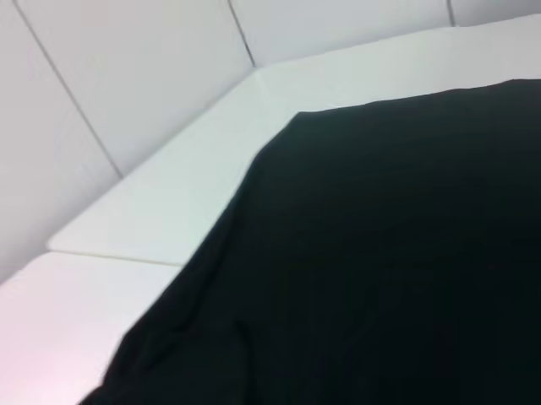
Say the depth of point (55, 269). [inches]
Somewhere near 24.7 in.

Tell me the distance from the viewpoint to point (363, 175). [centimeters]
That's 52.9 cm.

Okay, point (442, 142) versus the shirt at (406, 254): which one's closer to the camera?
The closer one is the shirt at (406, 254).

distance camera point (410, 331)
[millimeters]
About 339 mm.

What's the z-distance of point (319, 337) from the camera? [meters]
0.363 m or so.

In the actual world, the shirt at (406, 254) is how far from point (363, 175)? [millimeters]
~145 mm

